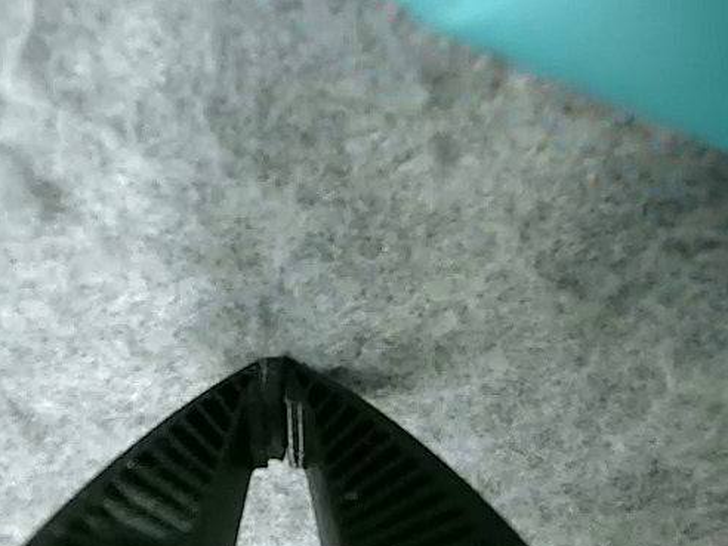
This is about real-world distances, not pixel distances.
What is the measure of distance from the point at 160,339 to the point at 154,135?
0.143 feet

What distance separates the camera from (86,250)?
0.396 feet

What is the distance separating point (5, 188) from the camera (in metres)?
0.113

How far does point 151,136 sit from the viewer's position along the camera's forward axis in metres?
0.110

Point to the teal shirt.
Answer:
[625, 15]

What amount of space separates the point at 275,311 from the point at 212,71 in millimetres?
48

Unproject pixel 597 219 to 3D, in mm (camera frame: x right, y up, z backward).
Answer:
(42, 10, -126)

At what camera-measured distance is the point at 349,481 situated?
9.5 cm

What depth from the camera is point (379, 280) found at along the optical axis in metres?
0.130

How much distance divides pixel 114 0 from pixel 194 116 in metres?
0.021

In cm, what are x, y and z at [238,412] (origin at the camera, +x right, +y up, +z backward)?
(-2.2, -2.4, -11.5)

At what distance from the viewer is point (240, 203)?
0.118 metres

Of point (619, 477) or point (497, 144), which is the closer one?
point (497, 144)

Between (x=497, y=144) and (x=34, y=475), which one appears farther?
(x=34, y=475)

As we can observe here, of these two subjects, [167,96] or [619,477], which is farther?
[619,477]

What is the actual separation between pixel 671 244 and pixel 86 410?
0.122 meters

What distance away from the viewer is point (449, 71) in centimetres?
10.9

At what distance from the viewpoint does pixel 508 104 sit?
0.370ft
